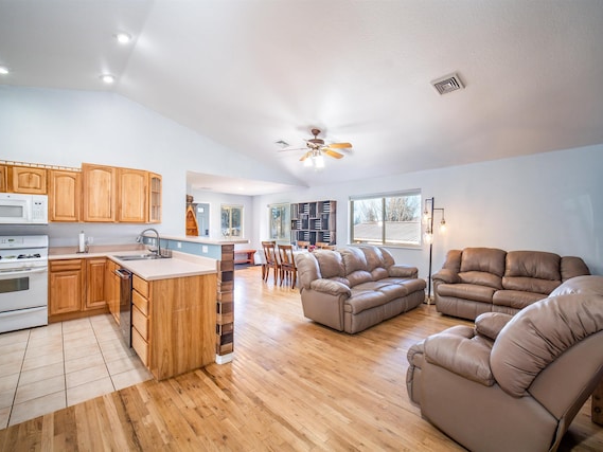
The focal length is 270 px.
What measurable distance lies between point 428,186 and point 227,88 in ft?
13.5

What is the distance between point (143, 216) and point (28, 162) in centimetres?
161

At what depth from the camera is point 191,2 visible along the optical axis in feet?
8.35

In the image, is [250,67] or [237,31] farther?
[250,67]

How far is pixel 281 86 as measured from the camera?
11.7 feet

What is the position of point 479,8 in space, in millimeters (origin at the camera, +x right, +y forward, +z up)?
(1432, 2214, 1750)

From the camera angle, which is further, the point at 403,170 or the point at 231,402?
the point at 403,170

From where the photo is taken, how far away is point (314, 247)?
681 centimetres

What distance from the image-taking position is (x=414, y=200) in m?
5.76

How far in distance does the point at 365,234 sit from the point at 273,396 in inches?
197

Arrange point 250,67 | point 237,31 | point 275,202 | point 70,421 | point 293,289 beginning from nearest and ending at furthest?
point 70,421, point 237,31, point 250,67, point 293,289, point 275,202

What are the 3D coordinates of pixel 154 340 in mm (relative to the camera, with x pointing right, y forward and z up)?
(-1265, 2318, -981)

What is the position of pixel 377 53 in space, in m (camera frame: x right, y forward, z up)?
(0.78, 2.81, 1.77)

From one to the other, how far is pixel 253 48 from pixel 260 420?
11.5 feet

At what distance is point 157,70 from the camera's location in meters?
3.72

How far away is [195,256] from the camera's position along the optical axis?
9.88 ft

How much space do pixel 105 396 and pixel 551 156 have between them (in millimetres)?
6318

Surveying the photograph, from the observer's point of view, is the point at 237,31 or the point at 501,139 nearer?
the point at 237,31

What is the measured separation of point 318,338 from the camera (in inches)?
130

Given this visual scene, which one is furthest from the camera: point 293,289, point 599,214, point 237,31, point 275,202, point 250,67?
point 275,202

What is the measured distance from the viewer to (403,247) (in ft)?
19.2

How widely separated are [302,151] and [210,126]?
1847 millimetres

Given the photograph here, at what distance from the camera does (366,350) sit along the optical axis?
9.79ft
